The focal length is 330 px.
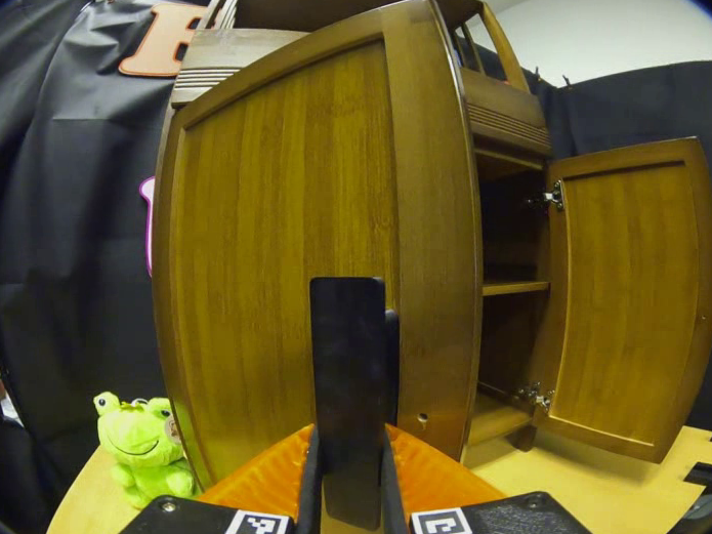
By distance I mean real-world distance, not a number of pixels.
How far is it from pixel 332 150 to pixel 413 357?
0.394 ft

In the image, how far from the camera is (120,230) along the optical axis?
1.746 ft

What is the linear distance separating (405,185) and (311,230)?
5.6 cm

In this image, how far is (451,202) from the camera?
0.392ft

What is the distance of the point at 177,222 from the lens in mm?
245

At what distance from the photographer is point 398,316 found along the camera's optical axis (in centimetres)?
13.7

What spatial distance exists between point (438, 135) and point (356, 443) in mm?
140

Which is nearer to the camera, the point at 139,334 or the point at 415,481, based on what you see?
the point at 415,481

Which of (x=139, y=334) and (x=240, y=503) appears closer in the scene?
(x=240, y=503)

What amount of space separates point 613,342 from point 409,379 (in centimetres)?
39.8

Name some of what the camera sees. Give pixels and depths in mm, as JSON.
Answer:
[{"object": "green frog plush", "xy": [140, 443], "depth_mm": 298}]

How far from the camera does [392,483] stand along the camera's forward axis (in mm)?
81

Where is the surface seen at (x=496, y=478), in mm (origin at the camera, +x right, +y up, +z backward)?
(252, -418, -423)

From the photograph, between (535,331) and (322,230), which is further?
(535,331)

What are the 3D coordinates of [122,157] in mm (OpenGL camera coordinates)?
(-478, 263, -514)

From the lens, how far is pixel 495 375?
60.6 cm

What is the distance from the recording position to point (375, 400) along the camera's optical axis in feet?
0.347

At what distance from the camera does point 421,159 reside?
0.415ft
